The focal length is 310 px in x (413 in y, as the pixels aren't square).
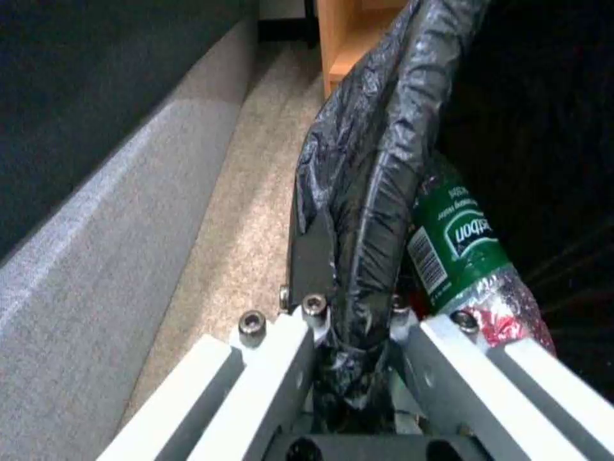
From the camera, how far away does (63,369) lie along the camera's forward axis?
0.883 ft

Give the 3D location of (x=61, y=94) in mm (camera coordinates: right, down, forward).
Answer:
(-206, -85, 261)

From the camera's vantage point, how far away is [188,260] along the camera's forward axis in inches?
18.86

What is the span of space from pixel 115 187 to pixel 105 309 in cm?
9.3

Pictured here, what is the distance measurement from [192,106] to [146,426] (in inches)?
18.20

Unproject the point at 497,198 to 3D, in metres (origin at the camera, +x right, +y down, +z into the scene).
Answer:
(0.135, -0.017, 0.219)

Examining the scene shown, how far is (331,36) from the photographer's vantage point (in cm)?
62.4

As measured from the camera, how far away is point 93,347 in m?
0.300

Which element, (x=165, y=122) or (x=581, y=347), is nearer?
(x=581, y=347)

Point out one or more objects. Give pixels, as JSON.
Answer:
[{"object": "green label", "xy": [457, 247]}]

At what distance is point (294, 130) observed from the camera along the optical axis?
66.1 cm

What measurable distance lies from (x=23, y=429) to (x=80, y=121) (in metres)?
0.195

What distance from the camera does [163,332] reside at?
0.409 metres

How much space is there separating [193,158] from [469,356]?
1.549 ft

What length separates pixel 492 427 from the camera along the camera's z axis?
0.062 metres

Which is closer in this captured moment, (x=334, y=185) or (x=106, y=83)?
(x=334, y=185)

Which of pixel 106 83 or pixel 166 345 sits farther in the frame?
pixel 166 345

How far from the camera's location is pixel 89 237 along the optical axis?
0.291 metres
